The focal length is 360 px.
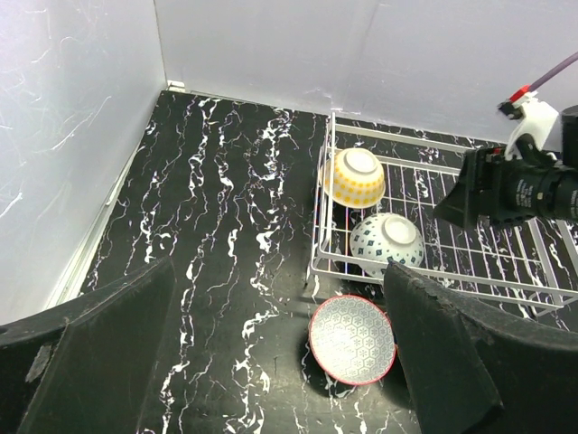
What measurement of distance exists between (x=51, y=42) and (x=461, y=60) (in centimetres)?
69.3

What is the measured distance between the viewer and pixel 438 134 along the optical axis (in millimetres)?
821

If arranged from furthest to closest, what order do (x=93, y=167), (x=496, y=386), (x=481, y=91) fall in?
(x=481, y=91)
(x=93, y=167)
(x=496, y=386)

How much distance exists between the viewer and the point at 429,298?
10.2cm

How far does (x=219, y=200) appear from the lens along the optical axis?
626mm

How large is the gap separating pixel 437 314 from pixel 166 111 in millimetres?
738

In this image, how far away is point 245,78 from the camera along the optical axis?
765 millimetres

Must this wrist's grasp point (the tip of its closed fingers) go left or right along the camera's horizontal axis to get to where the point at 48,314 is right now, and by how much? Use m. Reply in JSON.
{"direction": "left", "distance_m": 0.056}

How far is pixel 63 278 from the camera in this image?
52.8cm

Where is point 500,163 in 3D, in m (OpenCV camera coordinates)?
(0.251, -0.065, 0.402)

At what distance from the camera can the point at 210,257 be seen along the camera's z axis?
1.845ft

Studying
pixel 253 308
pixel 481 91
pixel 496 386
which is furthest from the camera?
pixel 481 91

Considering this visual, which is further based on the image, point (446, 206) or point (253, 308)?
point (253, 308)

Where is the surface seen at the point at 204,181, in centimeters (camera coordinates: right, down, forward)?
(-14.1, -7.0, 64.4)

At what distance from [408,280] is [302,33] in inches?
26.64

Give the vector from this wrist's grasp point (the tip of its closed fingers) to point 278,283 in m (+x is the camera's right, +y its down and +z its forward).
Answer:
(-0.004, 0.081, 0.405)

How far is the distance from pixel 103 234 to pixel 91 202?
66 millimetres

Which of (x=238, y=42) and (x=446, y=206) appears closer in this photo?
(x=446, y=206)

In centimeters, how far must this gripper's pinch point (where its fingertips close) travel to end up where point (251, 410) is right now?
37.9

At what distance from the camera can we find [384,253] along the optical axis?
1.670 feet

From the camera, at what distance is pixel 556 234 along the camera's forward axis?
2.267 feet

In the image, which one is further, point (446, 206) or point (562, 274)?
point (562, 274)

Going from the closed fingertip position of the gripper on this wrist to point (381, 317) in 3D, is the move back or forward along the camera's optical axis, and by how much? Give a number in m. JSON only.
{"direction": "forward", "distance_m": 0.340}

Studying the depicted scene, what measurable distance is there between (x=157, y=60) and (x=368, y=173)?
19.50 inches

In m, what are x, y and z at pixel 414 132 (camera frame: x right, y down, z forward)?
(0.305, -0.201, 0.812)

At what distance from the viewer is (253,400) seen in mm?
459

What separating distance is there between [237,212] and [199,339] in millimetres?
221
